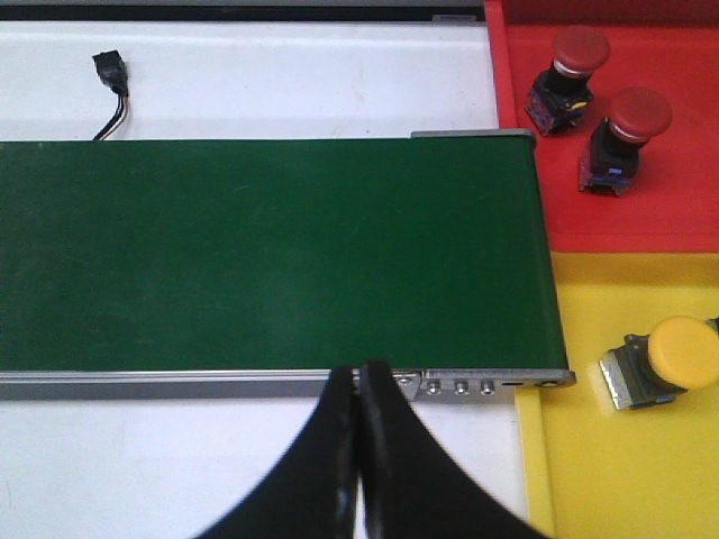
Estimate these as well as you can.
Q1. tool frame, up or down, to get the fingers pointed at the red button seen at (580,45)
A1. In gripper coordinates, the vertical direction toward the red button seen at (580,45) is up.

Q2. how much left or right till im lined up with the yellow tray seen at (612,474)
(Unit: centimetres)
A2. My estimate is 14.8 cm to the right.

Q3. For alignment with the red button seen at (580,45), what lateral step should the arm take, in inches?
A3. 5.7 in to the right, roughly.

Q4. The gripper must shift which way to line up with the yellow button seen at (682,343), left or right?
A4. The yellow button seen at (682,343)? right.

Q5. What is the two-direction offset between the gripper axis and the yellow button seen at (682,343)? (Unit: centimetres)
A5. Go 16.3 cm to the right and 7.1 cm down.

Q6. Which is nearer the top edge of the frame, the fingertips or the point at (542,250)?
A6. The point at (542,250) is closer to the top edge than the fingertips.

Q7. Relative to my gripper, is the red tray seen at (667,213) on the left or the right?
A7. The answer is right.

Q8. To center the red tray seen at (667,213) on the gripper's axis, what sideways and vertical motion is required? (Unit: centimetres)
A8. The sideways and vertical offset from the gripper's axis to the red tray seen at (667,213) is 21.9 cm to the right and 4.1 cm down.

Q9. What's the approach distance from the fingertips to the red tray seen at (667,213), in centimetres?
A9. 29.1 cm in the pointing direction.

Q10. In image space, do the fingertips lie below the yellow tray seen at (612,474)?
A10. No.

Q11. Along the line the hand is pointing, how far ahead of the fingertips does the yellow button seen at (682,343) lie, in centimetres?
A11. 15.6 cm in the pointing direction.

